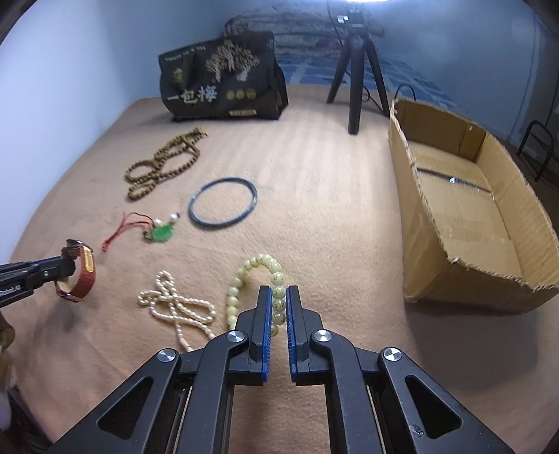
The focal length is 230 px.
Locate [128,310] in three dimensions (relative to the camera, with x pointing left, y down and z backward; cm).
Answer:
(12.8, 6.9, -15.0)

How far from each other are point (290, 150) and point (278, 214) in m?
0.108

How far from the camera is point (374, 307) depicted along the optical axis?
0.142 m

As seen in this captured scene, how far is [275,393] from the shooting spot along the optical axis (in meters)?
0.112

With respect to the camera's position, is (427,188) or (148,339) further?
(427,188)

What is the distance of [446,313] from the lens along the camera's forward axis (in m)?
0.129

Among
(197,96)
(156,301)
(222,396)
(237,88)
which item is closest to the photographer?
(222,396)

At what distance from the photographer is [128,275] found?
0.171 metres

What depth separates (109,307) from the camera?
0.494ft

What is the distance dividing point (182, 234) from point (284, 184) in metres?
0.113

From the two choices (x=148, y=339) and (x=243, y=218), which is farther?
(x=243, y=218)

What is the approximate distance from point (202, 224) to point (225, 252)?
0.040m

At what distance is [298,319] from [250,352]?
1.01 inches

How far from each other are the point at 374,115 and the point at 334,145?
0.491 feet

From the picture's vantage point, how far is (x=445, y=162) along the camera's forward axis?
0.235m

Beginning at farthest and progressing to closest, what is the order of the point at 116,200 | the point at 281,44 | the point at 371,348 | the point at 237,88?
the point at 281,44, the point at 237,88, the point at 116,200, the point at 371,348

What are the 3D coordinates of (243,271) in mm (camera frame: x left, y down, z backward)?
(27, 33, -164)

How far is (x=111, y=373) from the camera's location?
0.114m

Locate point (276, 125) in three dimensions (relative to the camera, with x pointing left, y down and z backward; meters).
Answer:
(0.004, -0.154, -0.317)

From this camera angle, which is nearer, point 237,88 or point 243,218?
point 243,218

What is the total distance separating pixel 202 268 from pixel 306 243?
8.6 cm

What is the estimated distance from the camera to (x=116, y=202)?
0.238 m

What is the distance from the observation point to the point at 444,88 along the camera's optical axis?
1049 millimetres
